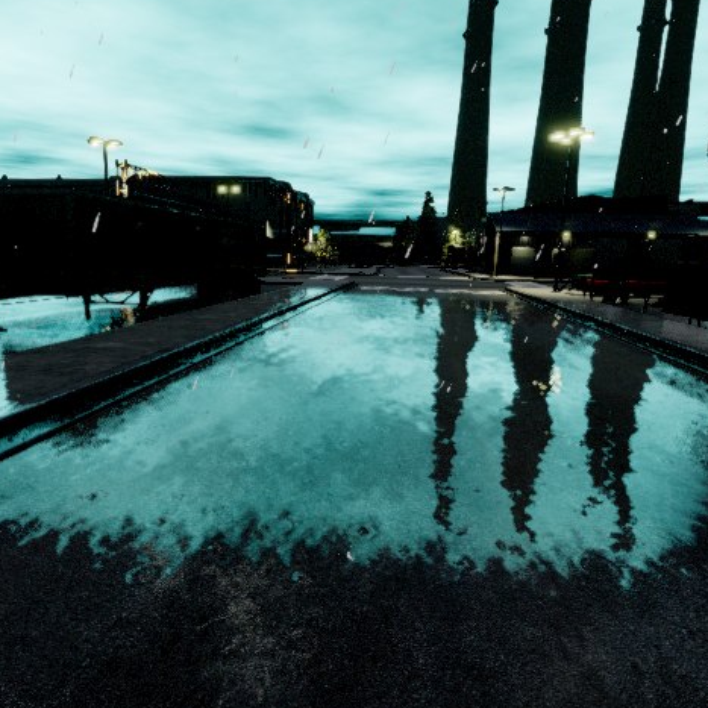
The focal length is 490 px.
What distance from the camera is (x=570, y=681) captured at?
9.31ft

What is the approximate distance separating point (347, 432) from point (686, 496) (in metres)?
3.70

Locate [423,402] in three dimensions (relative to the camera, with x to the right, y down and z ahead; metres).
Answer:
(1.10, 0.78, 7.94)

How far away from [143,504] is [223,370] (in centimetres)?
517

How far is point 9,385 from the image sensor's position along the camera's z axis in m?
6.90

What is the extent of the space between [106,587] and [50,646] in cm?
53

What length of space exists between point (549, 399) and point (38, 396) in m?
7.87

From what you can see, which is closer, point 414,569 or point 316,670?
point 316,670

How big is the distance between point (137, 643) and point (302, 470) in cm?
255

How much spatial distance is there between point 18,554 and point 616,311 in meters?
22.5

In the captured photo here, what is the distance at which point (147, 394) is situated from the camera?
25.1ft

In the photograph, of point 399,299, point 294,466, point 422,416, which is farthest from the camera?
point 399,299

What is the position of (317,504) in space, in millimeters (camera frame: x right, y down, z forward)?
(-356, 1408, 4585)

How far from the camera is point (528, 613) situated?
11.0 ft

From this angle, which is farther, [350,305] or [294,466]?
[350,305]

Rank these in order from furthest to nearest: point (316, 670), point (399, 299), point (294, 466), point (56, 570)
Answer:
point (399, 299)
point (294, 466)
point (56, 570)
point (316, 670)

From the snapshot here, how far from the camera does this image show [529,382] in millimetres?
9515

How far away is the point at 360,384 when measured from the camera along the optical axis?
8866mm

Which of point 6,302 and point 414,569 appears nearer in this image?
point 414,569

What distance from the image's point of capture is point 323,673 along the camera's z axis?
2760mm

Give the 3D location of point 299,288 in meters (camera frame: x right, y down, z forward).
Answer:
(-3.29, -3.85, 28.31)

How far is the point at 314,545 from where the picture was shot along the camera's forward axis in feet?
12.9

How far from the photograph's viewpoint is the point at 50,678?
2596 millimetres
